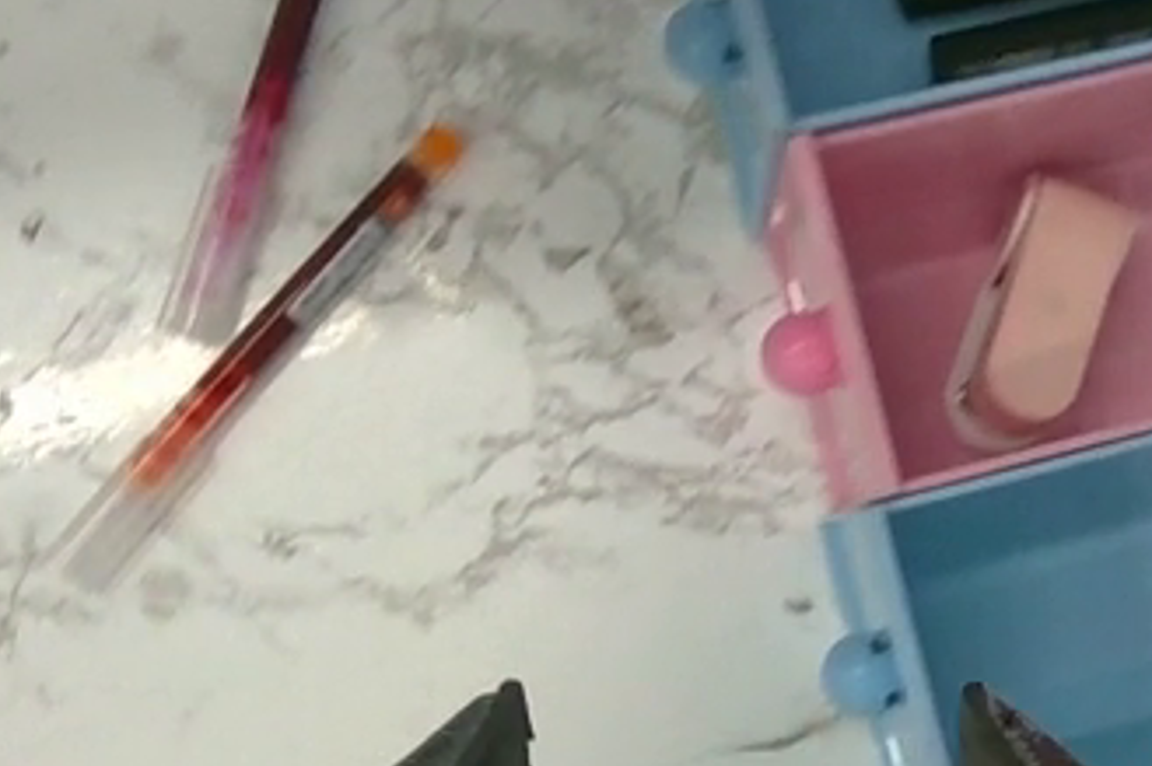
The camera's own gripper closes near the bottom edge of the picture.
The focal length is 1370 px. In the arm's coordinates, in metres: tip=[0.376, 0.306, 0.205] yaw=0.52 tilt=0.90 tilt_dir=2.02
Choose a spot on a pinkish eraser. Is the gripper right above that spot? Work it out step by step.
Pinkish eraser: at (1038, 316)
Spot straight below the gripper: (674, 653)
Gap right in the picture ≈ 0.081 m
Gap up in the picture ≈ 0.077 m
Picture right, in the arm's axes = (cos(yaw), sin(yaw)) = (cos(0.52), sin(0.52)) = (0.868, 0.497)
Picture up, in the arm's axes = (-sin(yaw), cos(yaw)) = (-0.497, 0.868)
Move = gap right · picture right + gap up · picture up = 0.081 · (0.868, 0.497) + 0.077 · (-0.497, 0.868) = (0.032, 0.107) m
Target = tip + move = (0.376, 0.306) + (0.032, 0.107) = (0.408, 0.413) m
Distance to move = √(0.032² + 0.107²) = 0.112 m
Lined up (within 0.02 m)? 0.112 ≥ 0.02, so no
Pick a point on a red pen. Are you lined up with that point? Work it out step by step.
Red pen: at (229, 218)
Spot straight below the gripper: (674, 653)
Gap right in the picture ≈ -0.107 m
Gap up in the picture ≈ 0.106 m
Picture right, in the arm's axes = (cos(yaw), sin(yaw)) = (cos(0.52), sin(0.52)) = (0.868, 0.497)
Picture up, in the arm's axes = (-sin(yaw), cos(yaw)) = (-0.497, 0.868)
Move = gap right · picture right + gap up · picture up = -0.107 · (0.868, 0.497) + 0.106 · (-0.497, 0.868) = (-0.146, 0.039) m
Target = tip + move = (0.376, 0.306) + (-0.146, 0.039) = (0.230, 0.345) m
Distance to move = √((-0.146)² + 0.039²) = 0.151 m
Lined up (within 0.02 m)? 0.151 ≥ 0.02, so no
